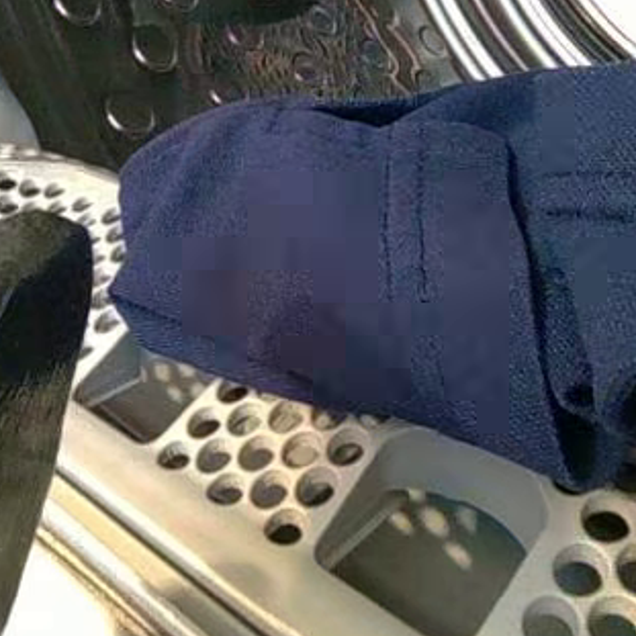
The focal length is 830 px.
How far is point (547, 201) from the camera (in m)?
0.096
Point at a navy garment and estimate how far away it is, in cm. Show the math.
Location: (477, 258)
Endpoints: (491, 82), (549, 474)
Size in the image = sqrt((549 - 491)**2 + (474 - 82)**2) = 396 px
Actual size ~ 5.4 cm
Distance from the camera = focal length * actual size / size in the image = 830 * 5.4 / 396 = 11.3 cm
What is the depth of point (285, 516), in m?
0.116
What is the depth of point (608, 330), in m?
0.079
